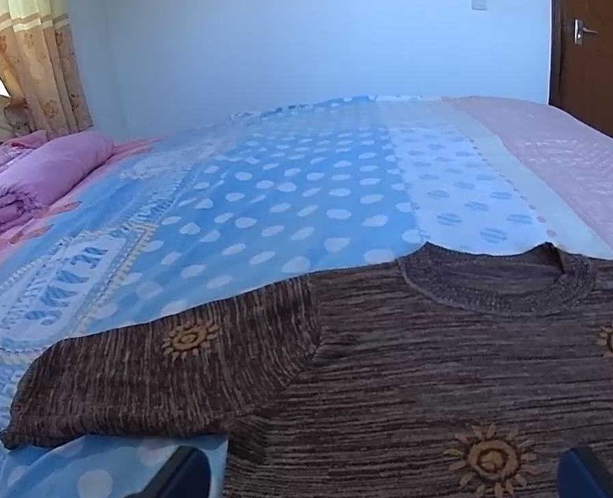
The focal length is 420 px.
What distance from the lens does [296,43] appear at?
2.07 m

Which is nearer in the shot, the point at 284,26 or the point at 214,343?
the point at 214,343

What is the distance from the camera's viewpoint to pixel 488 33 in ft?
6.37

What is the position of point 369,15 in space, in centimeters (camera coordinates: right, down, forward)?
(27.2, -126.8, 197.0)

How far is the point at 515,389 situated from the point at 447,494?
94 millimetres

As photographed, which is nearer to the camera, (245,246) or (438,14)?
(245,246)

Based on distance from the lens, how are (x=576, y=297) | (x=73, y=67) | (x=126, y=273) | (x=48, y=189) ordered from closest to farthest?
(x=576, y=297) < (x=126, y=273) < (x=48, y=189) < (x=73, y=67)

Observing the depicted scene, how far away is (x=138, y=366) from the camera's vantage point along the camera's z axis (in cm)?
33.9

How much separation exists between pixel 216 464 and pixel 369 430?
104 mm

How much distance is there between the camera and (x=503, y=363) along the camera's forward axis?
26.4 centimetres

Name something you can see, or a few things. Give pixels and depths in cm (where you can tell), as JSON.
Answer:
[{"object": "brown knit sweater", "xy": [428, 412], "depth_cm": 24.0}, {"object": "bed", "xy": [271, 207], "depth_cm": 60.2}, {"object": "folded purple blanket", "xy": [12, 187]}]

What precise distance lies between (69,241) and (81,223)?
8.6cm

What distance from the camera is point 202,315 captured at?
0.39 metres

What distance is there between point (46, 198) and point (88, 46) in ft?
4.61

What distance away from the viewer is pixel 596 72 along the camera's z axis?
6.139 ft

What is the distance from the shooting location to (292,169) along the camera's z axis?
0.74 meters

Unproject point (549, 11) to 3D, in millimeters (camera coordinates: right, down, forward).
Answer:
(1262, -1450, 1814)

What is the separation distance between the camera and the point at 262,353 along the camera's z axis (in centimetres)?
33.1
